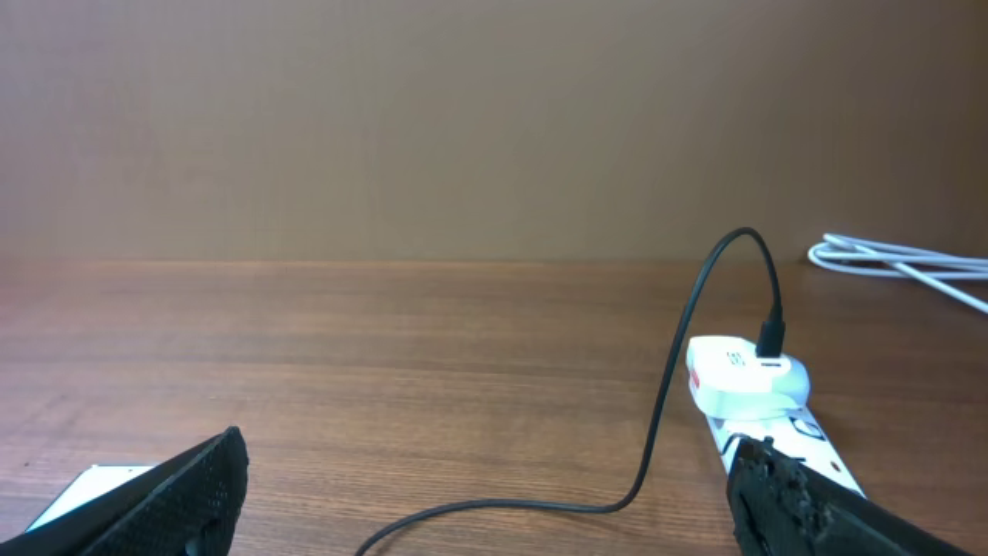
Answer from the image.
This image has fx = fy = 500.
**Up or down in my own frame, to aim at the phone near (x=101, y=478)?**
Down in the wrist-cam view.

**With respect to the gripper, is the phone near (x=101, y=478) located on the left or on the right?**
Left!

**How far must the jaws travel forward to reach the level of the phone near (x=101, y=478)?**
The phone near (x=101, y=478): 17.6 centimeters.

